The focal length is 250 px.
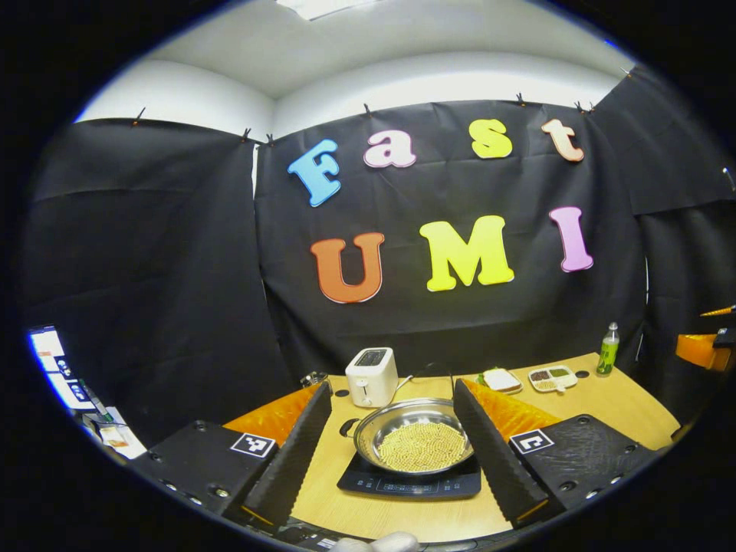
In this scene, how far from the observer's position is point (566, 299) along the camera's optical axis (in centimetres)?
74.5

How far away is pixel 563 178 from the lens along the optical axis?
0.722m

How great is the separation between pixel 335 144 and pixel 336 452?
4.387 ft

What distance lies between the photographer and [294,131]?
113.2 centimetres

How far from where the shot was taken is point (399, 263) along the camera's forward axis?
3.109ft

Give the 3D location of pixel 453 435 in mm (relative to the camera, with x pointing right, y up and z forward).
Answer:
(170, -388, 392)

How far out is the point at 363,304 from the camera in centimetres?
98.3

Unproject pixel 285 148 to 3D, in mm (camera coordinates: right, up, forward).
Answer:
(-462, 771, 1097)

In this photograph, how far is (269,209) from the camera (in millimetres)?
1104

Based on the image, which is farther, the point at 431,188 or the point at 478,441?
the point at 431,188

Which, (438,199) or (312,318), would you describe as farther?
(312,318)

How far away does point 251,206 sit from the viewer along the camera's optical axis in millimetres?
1050

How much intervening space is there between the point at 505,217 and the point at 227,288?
116.7 centimetres

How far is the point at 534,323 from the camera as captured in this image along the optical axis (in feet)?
2.584

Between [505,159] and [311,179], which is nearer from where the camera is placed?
[505,159]

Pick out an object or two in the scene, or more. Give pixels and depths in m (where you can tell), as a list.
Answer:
- light wooden tabletop [596, 398]
- white two-slot toaster [372, 376]: 0.643 m
- flat black induction cooktop [409, 481]
- green plastic bottle [607, 349]

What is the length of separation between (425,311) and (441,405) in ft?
1.562

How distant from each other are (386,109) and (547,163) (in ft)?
2.665
